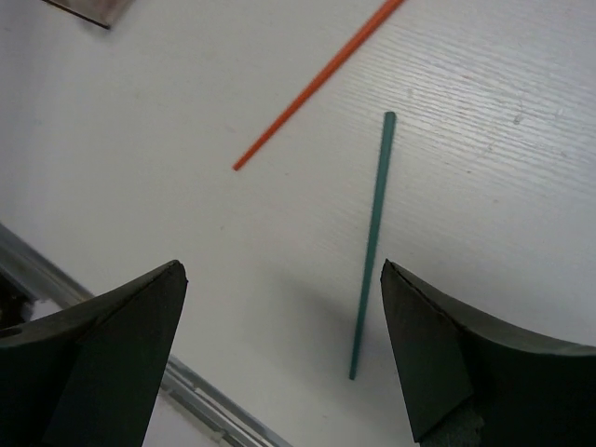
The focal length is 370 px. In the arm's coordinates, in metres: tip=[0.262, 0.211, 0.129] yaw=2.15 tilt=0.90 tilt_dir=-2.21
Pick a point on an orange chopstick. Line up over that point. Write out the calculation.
Orange chopstick: pixel (303, 100)
Where the gripper would land: (355, 244)
Offset right in the picture: about -0.038 m
Offset up in the picture: about 0.101 m
Picture right, in the arm's axes = (cos(yaw), sin(yaw)) = (cos(2.15), sin(2.15)) = (-0.547, 0.837)
Picture up, in the arm's axes = (-sin(yaw), cos(yaw)) = (-0.837, -0.547)
Move = offset right * picture right + offset up * picture up = -0.038 * (-0.547, 0.837) + 0.101 * (-0.837, -0.547) = (-0.064, -0.087) m
Target = tip + move = (0.262, 0.211) + (-0.064, -0.087) = (0.198, 0.124) m
Length of the move = sqrt((-0.064)^2 + (-0.087)^2) = 0.108 m
Lined up already (within 0.02 m)? 0.108 >= 0.02, so no
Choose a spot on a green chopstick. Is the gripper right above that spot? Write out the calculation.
Green chopstick: pixel (389, 121)
Where the gripper would land: (355, 244)
Offset right in the picture: about 0.023 m
Offset up in the picture: about 0.081 m
Picture right, in the arm's axes = (cos(yaw), sin(yaw)) = (cos(2.15), sin(2.15)) = (-0.547, 0.837)
Picture up, in the arm's axes = (-sin(yaw), cos(yaw)) = (-0.837, -0.547)
Move = offset right * picture right + offset up * picture up = 0.023 * (-0.547, 0.837) + 0.081 * (-0.837, -0.547) = (-0.080, -0.025) m
Target = tip + move = (0.262, 0.211) + (-0.080, -0.025) = (0.182, 0.186) m
Length of the move = sqrt((-0.080)^2 + (-0.025)^2) = 0.084 m
Lined up (within 0.02 m)? 0.084 >= 0.02, so no
